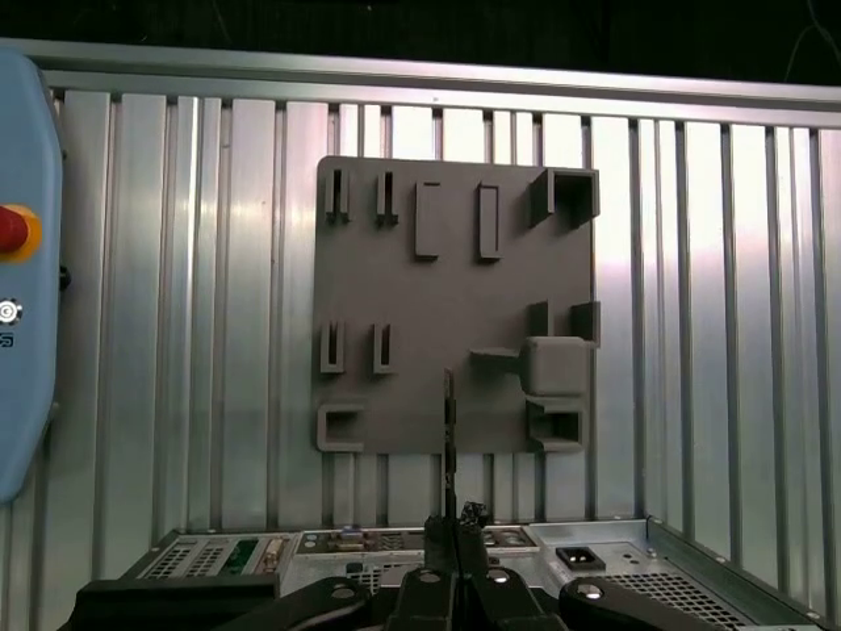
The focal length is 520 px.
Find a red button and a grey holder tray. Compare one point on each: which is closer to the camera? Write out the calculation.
Red button: pixel (13, 224), depth ≈ 31.1 cm
Grey holder tray: pixel (454, 266), depth ≈ 38.6 cm
Compare the depths: 31.1 < 38.6
Answer: red button
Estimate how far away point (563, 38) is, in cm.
126.5
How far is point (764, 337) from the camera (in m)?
0.41
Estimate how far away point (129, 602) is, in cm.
23.1
